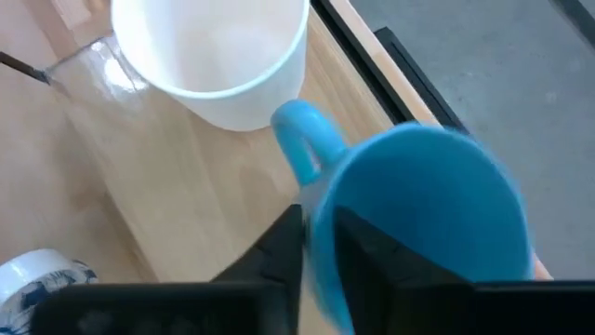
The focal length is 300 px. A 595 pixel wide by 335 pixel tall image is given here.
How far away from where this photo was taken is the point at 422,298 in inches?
1.98

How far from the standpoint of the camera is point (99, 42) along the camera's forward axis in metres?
0.228

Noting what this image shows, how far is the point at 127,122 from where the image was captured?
22.0 cm

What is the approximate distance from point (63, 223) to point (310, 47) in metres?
0.255

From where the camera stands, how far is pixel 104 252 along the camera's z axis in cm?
25.7

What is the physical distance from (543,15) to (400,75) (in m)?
1.293

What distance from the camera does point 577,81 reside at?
1.084 meters

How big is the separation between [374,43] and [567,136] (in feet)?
3.958

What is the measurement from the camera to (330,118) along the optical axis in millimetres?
214

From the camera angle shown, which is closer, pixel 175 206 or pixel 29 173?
pixel 175 206

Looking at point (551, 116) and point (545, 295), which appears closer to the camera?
point (545, 295)

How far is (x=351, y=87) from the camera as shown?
0.216m

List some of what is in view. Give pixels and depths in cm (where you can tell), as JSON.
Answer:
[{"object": "handle", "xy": [297, 140]}, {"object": "light blue mug", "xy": [419, 214], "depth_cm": 14.5}]

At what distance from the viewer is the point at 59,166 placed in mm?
266

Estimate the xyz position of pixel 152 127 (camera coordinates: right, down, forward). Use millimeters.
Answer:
(-104, -28, 218)

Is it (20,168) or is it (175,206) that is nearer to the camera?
(175,206)

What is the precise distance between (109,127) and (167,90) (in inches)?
4.95

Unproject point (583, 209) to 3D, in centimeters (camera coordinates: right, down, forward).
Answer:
(99.3, 15.0, 103.4)
